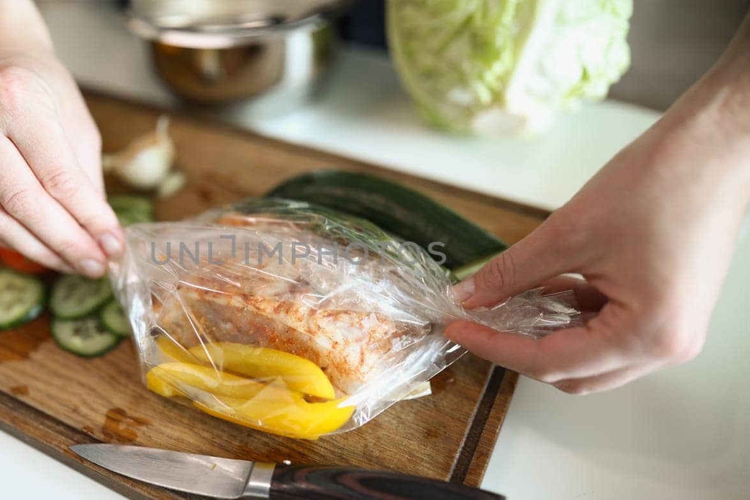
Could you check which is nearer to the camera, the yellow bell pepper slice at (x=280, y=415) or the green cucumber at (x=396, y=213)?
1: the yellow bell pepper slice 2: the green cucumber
1
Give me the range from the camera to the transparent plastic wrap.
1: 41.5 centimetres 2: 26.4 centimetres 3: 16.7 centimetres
1
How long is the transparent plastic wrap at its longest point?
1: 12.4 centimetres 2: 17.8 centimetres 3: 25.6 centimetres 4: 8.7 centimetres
3
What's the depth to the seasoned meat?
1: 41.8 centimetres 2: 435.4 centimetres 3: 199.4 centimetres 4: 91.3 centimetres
1
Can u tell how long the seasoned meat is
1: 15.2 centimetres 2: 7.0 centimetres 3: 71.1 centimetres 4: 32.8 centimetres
1
